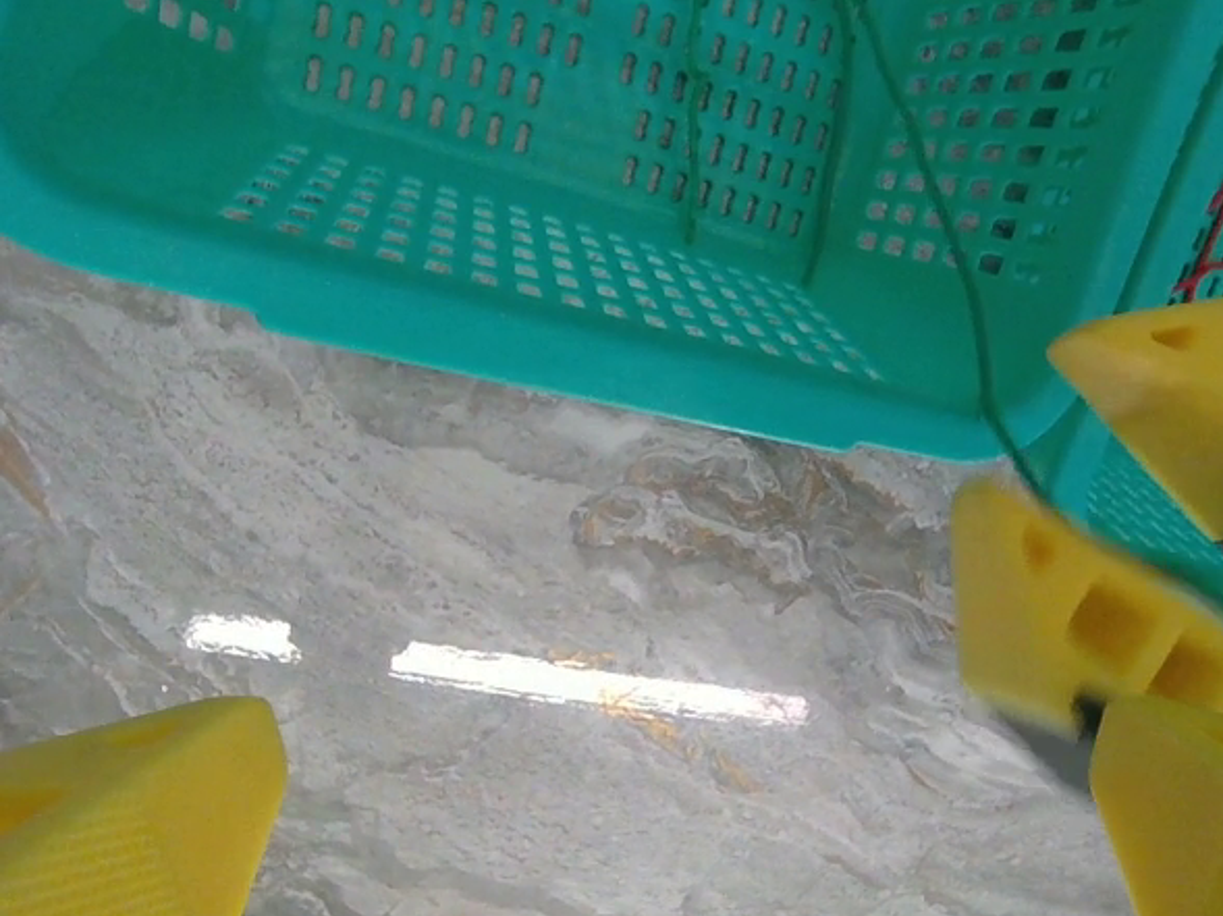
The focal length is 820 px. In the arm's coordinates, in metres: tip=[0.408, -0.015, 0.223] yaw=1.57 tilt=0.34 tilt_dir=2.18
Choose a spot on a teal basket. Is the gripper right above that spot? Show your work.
Teal basket: at (522, 343)
Where the gripper would land: (521, 396)
Offset right in the image ≈ -0.007 m
Offset up in the image ≈ 0.033 m
Image right, in the arm's axes = (cos(yaw), sin(yaw)) = (cos(1.57), sin(1.57)) = (0.001, 1.000)
Image up, in the arm's axes = (-sin(yaw), cos(yaw)) = (-1.000, 0.001)
Move = offset right × image right + offset up × image up = -0.007 × (0.001, 1.000) + 0.033 × (-1.000, 0.001) = (-0.033, -0.007) m
Goal = tip + move = (0.408, -0.015) + (-0.033, -0.007) = (0.375, -0.022) m
Length of the move = √((-0.033)² + (-0.007)²) = 0.034 m
Lined up (within 0.02 m)? 0.034 ≥ 0.02, so no
